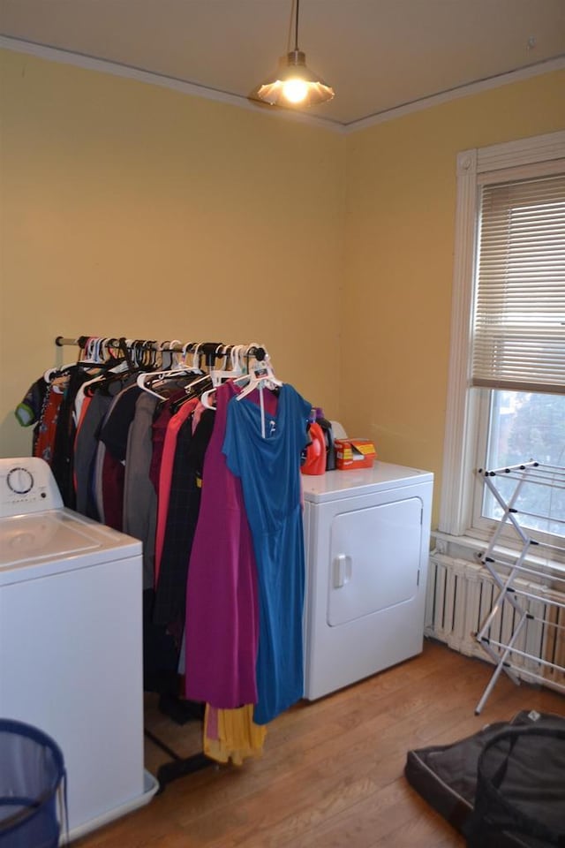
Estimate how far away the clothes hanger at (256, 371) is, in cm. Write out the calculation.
Edges: (250, 345), (249, 394)
Physical span ≈ 16.2 cm
Apparent span = √((250 − 249)² + (394 − 345)²) = 49 px
Focal length ≈ 650 px
Distance from the camera = focal length × physical span / apparent span = 650 × 16.2 / 49 = 214.9 cm
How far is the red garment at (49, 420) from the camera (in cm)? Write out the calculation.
Edges: (53, 384), (40, 458)
Physical span ≈ 30.4 cm
Apparent span = √((53 − 40)² + (458 − 384)²) = 75 px
Distance from the camera = focal length × physical span / apparent span = 650 × 30.4 / 75 = 263.5 cm
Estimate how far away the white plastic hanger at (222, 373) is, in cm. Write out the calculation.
Edges: (241, 346), (204, 407)
Physical span ≈ 24.1 cm
Apparent span = √((241 − 204)² + (407 − 346)²) = 71 px
Distance from the camera = focal length × physical span / apparent span = 650 × 24.1 / 71 = 220.6 cm
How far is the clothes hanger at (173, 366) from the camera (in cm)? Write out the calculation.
Edges: (137, 376), (203, 376)
Physical span ≈ 23.9 cm
Apparent span = 203 − 137 = 66 px
Distance from the camera = focal length × physical span / apparent span = 650 × 23.9 / 66 = 235.4 cm
